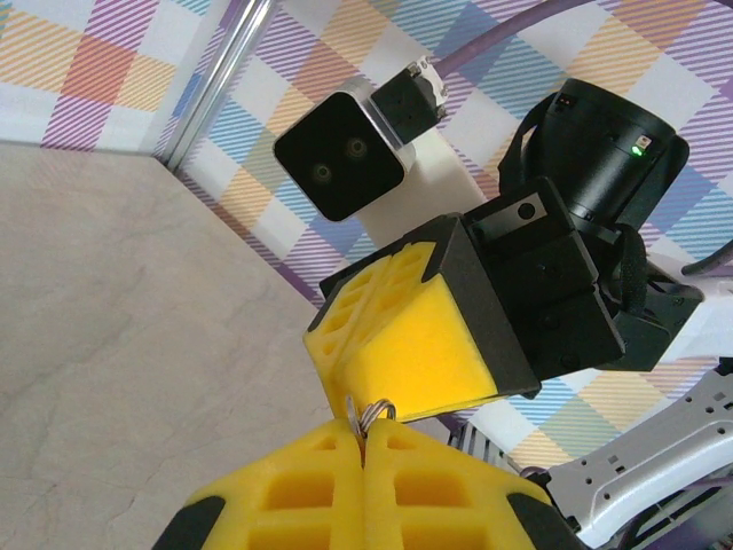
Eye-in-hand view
Can you tell how much farther the camera is from the spot at pixel column 276, row 360 than from the spot at pixel column 591, row 187?
a: 795 mm
b: 88 mm
c: 184 mm
d: 382 mm
d
Report the depth value at the spot at pixel column 85, row 170.
a: 641 mm
b: 349 mm
a
Tell me the distance between the camera and the spot at pixel column 711, row 371.
a: 195 mm
b: 94 mm
c: 405 mm
c
How far is the spot at pixel column 711, row 371 from the spot at pixel column 355, row 482?
a: 674 mm
b: 470 mm
c: 966 mm
b
